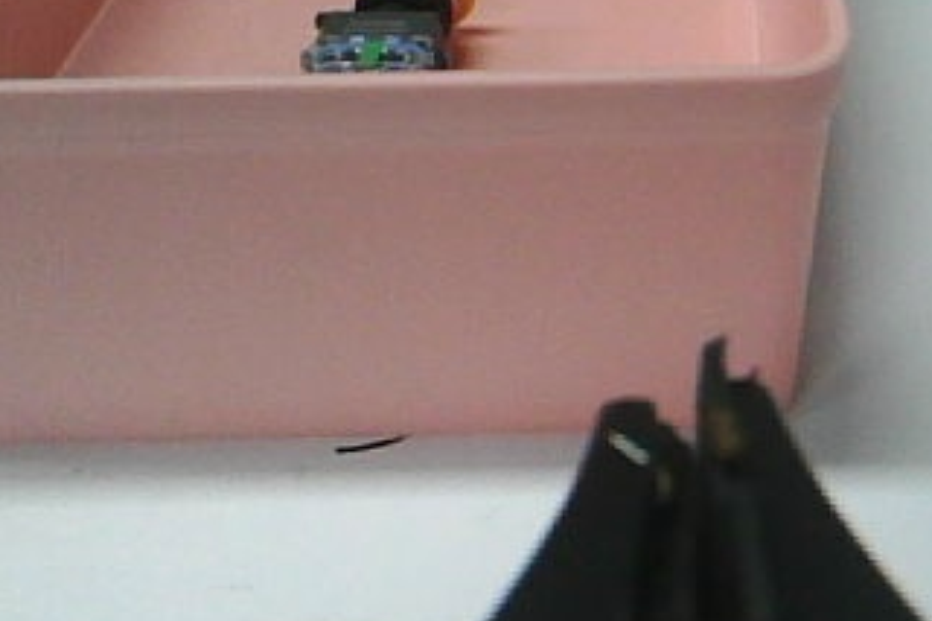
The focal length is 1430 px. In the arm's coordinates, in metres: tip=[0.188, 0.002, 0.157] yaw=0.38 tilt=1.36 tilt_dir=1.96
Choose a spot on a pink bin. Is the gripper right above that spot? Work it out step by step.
Pink bin: at (295, 234)
Spot straight below the gripper: below the picture
Offset right in the picture ~ -0.081 m
Offset up in the picture ~ 0.143 m
Picture right, in the arm's axes = (cos(yaw), sin(yaw)) = (cos(0.38), sin(0.38)) = (0.929, 0.371)
Picture up, in the arm's axes = (-sin(yaw), cos(yaw)) = (-0.371, 0.929)
Move = offset right * picture right + offset up * picture up = -0.081 * (0.929, 0.371) + 0.143 * (-0.371, 0.929) = (-0.128, 0.103) m
Target = tip + move = (0.188, 0.002) + (-0.128, 0.103) = (0.060, 0.105) m
Length of the move = sqrt((-0.128)**2 + 0.103**2) = 0.164 m
Lined up (within 0.02 m)? 0.164 >= 0.02, so no
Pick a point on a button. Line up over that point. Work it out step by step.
Button: at (394, 7)
Spot straight below the gripper: below the picture
Offset right in the picture ~ -0.091 m
Offset up in the picture ~ 0.290 m
Picture right, in the arm's axes = (cos(yaw), sin(yaw)) = (cos(0.38), sin(0.38)) = (0.929, 0.371)
Picture up, in the arm's axes = (-sin(yaw), cos(yaw)) = (-0.371, 0.929)
Move = offset right * picture right + offset up * picture up = -0.091 * (0.929, 0.371) + 0.290 * (-0.371, 0.929) = (-0.192, 0.236) m
Target = tip + move = (0.188, 0.002) + (-0.192, 0.236) = (-0.004, 0.238) m
Length of the move = sqrt((-0.192)**2 + 0.236**2) = 0.304 m
Lined up to begin with (within 0.02 m)? 0.304 >= 0.02, so no
